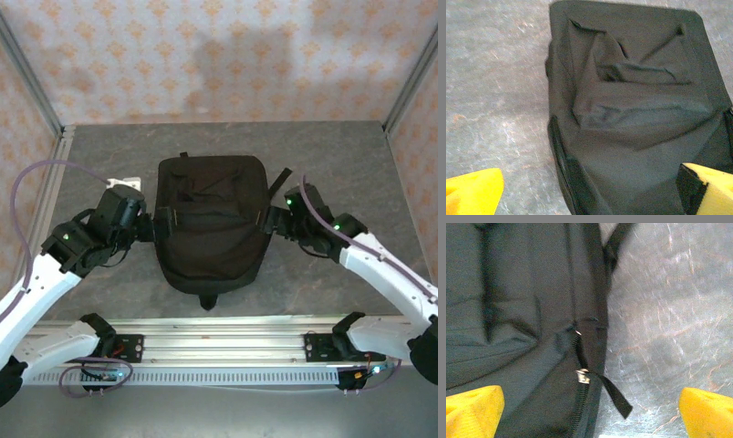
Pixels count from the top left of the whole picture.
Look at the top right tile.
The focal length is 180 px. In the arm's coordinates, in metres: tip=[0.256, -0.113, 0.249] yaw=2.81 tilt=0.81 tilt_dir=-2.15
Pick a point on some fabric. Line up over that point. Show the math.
Fabric: at (634, 112)
Where the gripper would land: (564, 170)
Error right in the picture ≈ 0.089 m
Error up in the picture ≈ 0.073 m
Picture right, in the arm's axes = (cos(yaw), sin(yaw)) = (cos(2.81), sin(2.81)) = (-0.946, 0.326)
Picture up, in the arm's axes = (-sin(yaw), cos(yaw)) = (-0.326, -0.946)
Move = error right × picture right + error up × picture up = 0.089 × (-0.946, 0.326) + 0.073 × (-0.326, -0.946) = (-0.108, -0.040) m
Goal = tip + move = (0.256, -0.113) + (-0.108, -0.040) = (0.148, -0.153) m
Distance to move = √((-0.108)² + (-0.040)²) = 0.115 m
Lined up already (within 0.02 m)? 0.115 ≥ 0.02, so no
